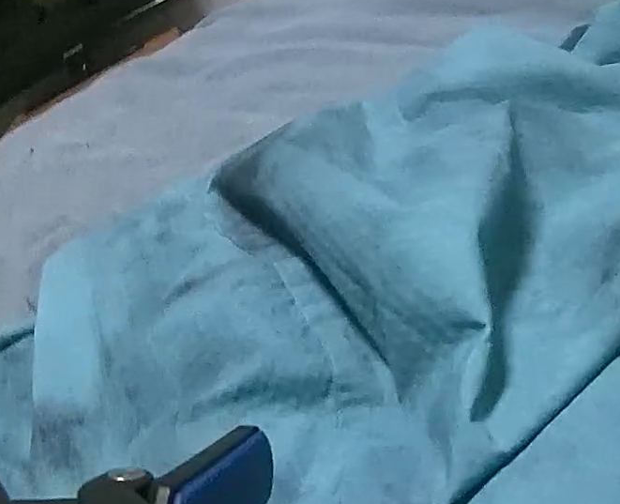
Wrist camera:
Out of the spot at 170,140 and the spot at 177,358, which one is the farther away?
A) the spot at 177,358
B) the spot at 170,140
B
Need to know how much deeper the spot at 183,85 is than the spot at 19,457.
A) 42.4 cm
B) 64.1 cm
A
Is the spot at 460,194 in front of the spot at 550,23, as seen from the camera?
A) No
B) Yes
B
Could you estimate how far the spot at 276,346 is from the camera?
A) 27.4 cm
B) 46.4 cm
A
